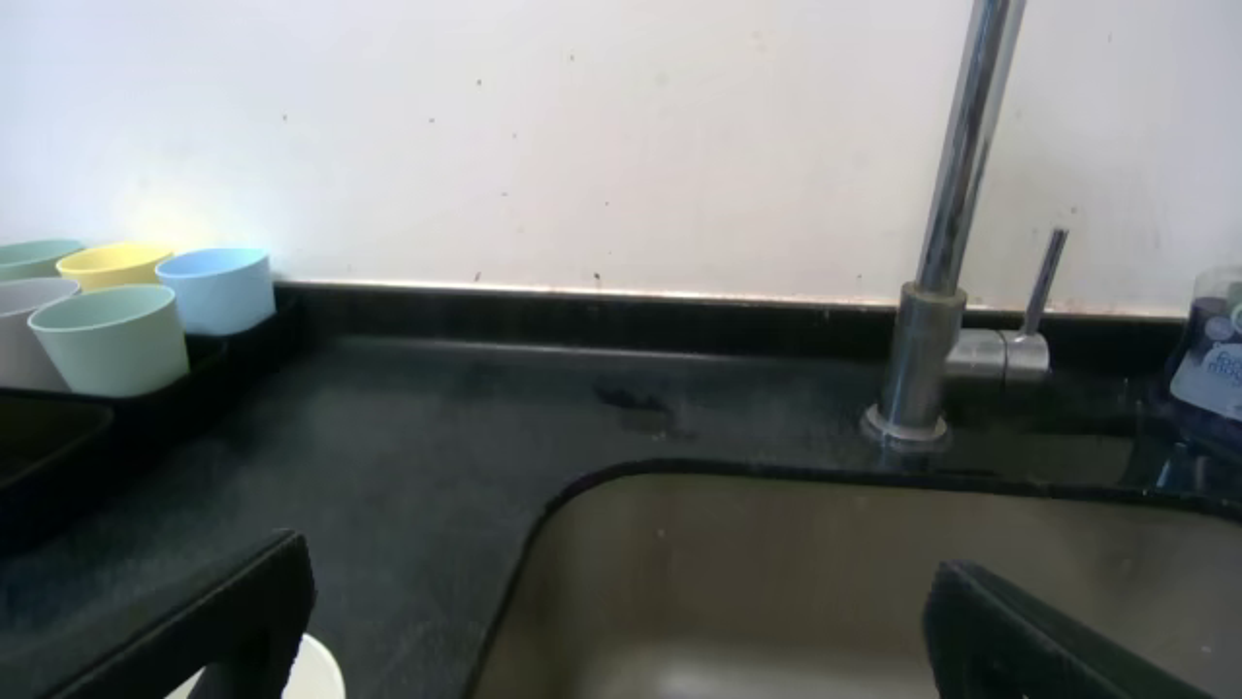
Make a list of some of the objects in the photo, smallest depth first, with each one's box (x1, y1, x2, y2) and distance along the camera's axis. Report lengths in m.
1. black tray: [0, 299, 301, 553], 0.335 m
2. metal faucet: [862, 0, 1067, 450], 0.377 m
3. light gray cup: [27, 285, 188, 398], 0.385 m
4. dish soap bottle: [1166, 266, 1242, 460], 0.398 m
5. sink: [468, 466, 1242, 699], 0.417 m
6. blue cup: [155, 249, 276, 336], 0.465 m
7. yellow cup: [56, 243, 173, 293], 0.499 m

